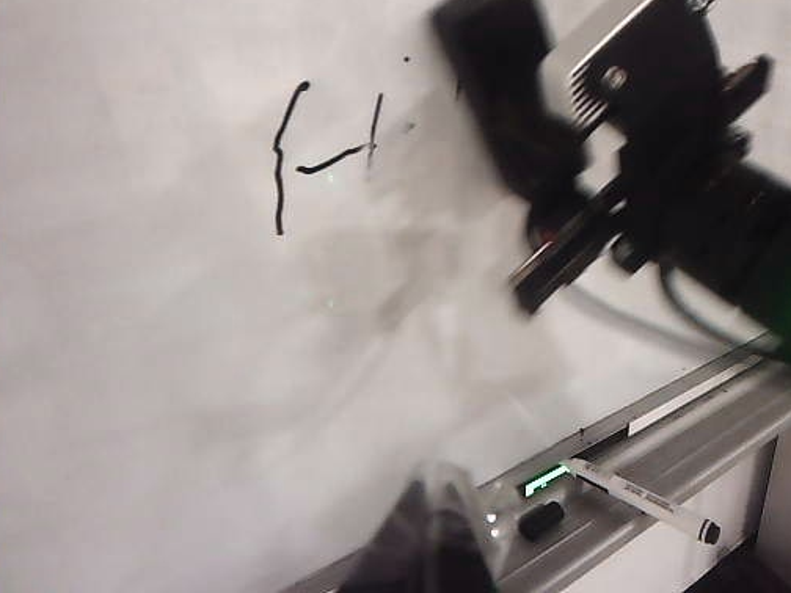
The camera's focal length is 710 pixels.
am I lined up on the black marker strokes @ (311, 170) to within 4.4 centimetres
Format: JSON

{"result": false}

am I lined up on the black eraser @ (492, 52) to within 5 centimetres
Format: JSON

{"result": true}

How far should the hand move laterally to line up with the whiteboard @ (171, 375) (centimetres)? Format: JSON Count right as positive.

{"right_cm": -14.2}

